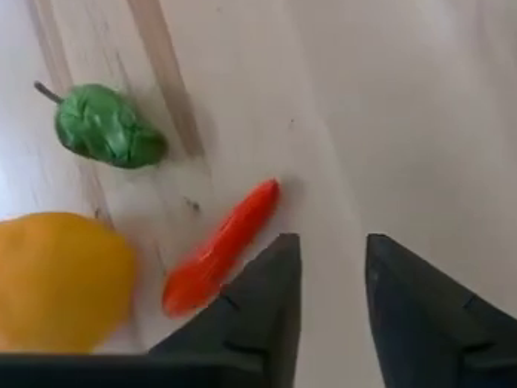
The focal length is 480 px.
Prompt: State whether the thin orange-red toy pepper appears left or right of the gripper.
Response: Left.

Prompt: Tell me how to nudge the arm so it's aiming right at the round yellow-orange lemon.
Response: 8.6 cm left, 1.7 cm down.

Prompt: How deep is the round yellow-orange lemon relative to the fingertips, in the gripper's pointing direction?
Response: Roughly 1.5 cm.

